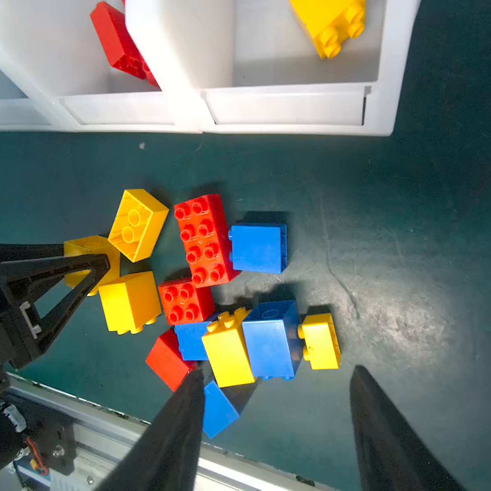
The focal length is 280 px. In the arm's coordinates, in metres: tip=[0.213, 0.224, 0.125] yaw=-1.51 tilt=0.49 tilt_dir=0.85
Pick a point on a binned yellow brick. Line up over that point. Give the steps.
Binned yellow brick: at (332, 21)
Where the gripper would land: (324, 282)
Offset right in the image: about 0.006 m
Offset up in the image: about 0.148 m
Image right, in the arm's axes = (cos(yaw), sin(yaw)) = (cos(-1.51), sin(-1.51)) = (0.061, -0.998)
Image up, in the arm's axes = (-sin(yaw), cos(yaw)) = (0.998, 0.061)
Move = offset right * image right + offset up * image up = 0.006 * (0.061, -0.998) + 0.148 * (0.998, 0.061) = (0.148, 0.003) m
Goal = tip + move = (0.213, 0.224) + (0.148, 0.003) = (0.361, 0.227) m
Length of the move = sqrt(0.148^2 + 0.003^2) = 0.148 m
Lined up before moving (within 0.02 m)? 0.148 >= 0.02, so no
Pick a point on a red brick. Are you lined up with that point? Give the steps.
Red brick: at (115, 38)
Where the gripper would land: (324, 282)
Offset right in the image: about -0.145 m
Offset up in the image: about 0.162 m
Image right, in the arm's axes = (cos(yaw), sin(yaw)) = (cos(-1.51), sin(-1.51)) = (0.061, -0.998)
Image up, in the arm's axes = (-sin(yaw), cos(yaw)) = (0.998, 0.061)
Move = offset right * image right + offset up * image up = -0.145 * (0.061, -0.998) + 0.162 * (0.998, 0.061) = (0.153, 0.155) m
Goal = tip + move = (0.213, 0.224) + (0.153, 0.155) = (0.366, 0.379) m
Length of the move = sqrt(0.153^2 + 0.155^2) = 0.218 m
Lined up (within 0.02 m)? 0.218 >= 0.02, so no
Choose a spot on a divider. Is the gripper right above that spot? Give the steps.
Divider: at (174, 50)
Where the gripper would land: (324, 282)
Offset right in the image: about -0.070 m
Offset up in the image: about 0.131 m
Image right, in the arm's axes = (cos(yaw), sin(yaw)) = (cos(-1.51), sin(-1.51)) = (0.061, -0.998)
Image up, in the arm's axes = (-sin(yaw), cos(yaw)) = (0.998, 0.061)
Move = offset right * image right + offset up * image up = -0.070 * (0.061, -0.998) + 0.131 * (0.998, 0.061) = (0.126, 0.078) m
Goal = tip + move = (0.213, 0.224) + (0.126, 0.078) = (0.339, 0.302) m
Length of the move = sqrt(0.126^2 + 0.078^2) = 0.148 m
Lined up (within 0.02 m)? 0.148 >= 0.02, so no
